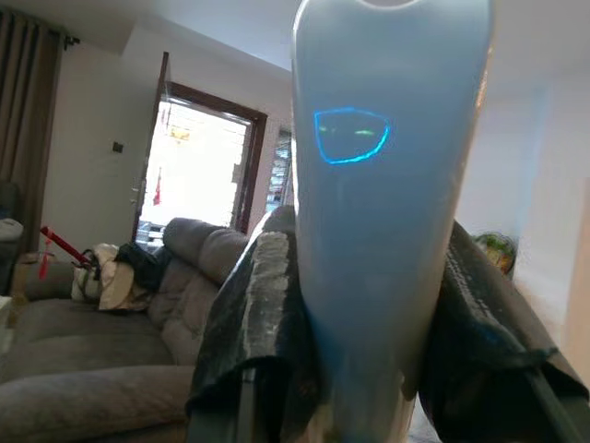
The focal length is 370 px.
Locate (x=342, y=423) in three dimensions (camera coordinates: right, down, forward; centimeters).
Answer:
(0.8, 3.7, 6.7)

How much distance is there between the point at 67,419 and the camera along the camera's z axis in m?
0.819

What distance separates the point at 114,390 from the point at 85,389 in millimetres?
68

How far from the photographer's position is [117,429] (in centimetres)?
83.6

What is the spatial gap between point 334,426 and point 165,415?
0.987 meters

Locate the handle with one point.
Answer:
[386, 184]

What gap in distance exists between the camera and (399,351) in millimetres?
61

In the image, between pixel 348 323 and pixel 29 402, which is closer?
pixel 348 323

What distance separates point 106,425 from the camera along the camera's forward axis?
832 mm

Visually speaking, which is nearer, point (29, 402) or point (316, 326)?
point (316, 326)

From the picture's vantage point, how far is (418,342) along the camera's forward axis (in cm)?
6.1

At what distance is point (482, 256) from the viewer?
63mm

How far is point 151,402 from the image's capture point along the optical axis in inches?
35.35

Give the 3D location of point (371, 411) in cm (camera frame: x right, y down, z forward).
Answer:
(1.3, 3.5, 6.6)

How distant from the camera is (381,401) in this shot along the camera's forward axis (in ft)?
0.216

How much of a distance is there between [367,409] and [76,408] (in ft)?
3.315
